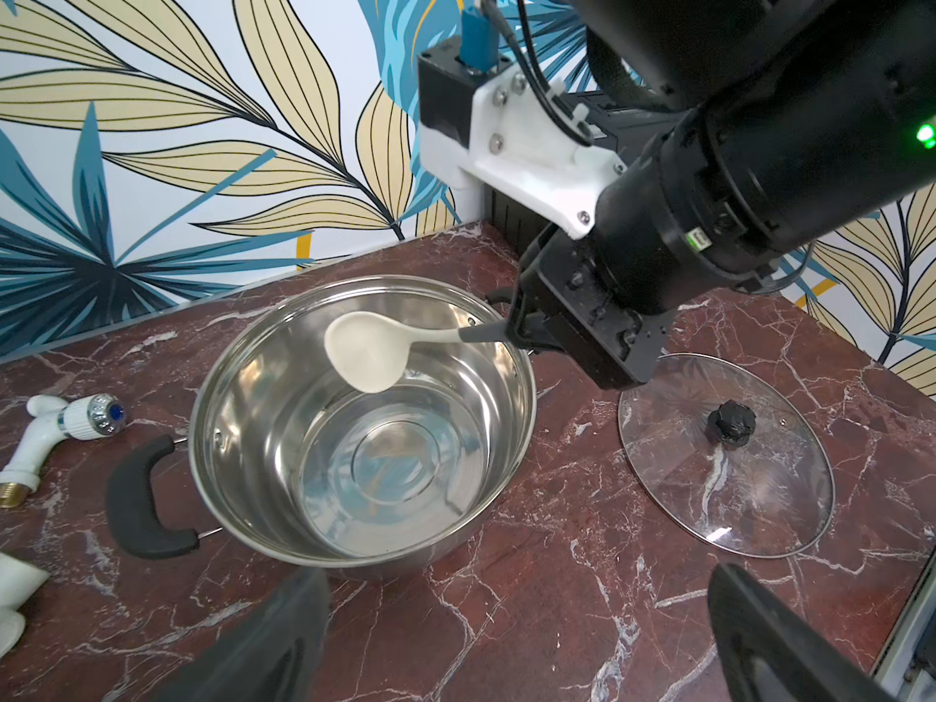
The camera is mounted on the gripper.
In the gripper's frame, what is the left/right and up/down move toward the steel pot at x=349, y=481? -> 164 mm left, then 193 mm down
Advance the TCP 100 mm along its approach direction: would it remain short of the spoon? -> yes
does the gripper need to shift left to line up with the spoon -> yes
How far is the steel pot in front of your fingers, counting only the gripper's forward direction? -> 235 mm
